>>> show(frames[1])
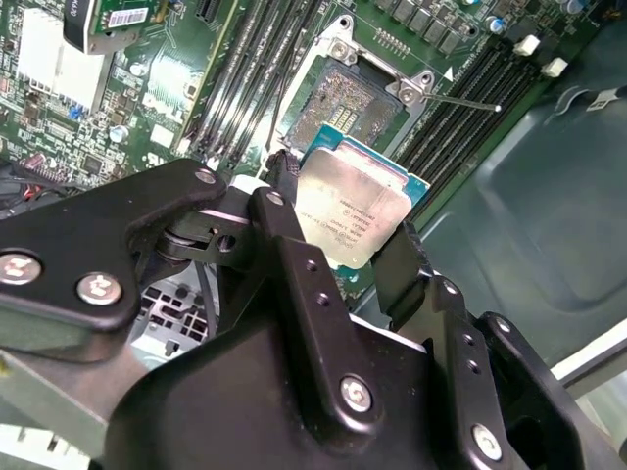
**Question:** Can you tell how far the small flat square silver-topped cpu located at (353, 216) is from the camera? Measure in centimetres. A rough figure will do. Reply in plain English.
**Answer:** It's roughly 15 centimeters from the lens.

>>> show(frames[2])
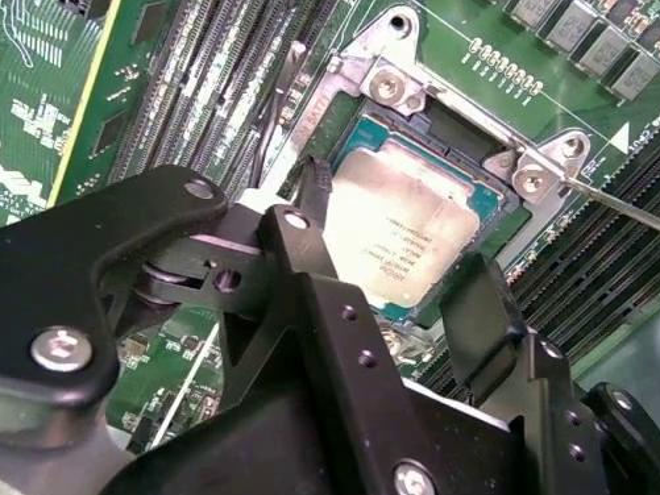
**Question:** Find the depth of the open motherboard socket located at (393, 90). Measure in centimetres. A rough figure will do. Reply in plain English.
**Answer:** About 13 centimeters from the camera.

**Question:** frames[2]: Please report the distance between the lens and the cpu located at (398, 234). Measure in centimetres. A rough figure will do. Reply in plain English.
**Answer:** Around 15 centimeters.

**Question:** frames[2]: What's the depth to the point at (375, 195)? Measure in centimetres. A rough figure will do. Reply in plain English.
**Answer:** It's about 15 centimeters away.

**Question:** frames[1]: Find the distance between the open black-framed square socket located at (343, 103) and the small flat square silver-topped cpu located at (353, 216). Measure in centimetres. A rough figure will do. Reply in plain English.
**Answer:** Roughly 11 centimeters in a straight line.

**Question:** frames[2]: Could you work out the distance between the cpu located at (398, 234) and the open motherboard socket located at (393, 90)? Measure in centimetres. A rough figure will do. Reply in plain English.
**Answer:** About 4 centimeters, straight-line.

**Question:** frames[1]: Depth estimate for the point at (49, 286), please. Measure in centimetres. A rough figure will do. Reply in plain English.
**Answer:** I'd estimate 6 centimeters.

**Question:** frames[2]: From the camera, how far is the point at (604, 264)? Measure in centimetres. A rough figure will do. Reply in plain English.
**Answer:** I'd say 15 centimeters.

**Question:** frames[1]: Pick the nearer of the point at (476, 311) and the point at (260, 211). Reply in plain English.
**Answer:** The nearer one is the point at (260, 211).

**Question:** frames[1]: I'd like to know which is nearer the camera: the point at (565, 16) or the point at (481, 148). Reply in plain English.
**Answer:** The point at (565, 16) is closest.

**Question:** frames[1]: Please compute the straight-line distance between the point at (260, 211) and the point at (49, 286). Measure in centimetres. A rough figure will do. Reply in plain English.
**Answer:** It's about 6 centimeters.

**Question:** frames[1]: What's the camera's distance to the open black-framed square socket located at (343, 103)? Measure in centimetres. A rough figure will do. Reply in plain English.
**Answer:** Looks like 23 centimeters.

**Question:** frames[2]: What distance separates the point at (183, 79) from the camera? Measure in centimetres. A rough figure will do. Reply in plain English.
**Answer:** I'd say 14 centimeters.

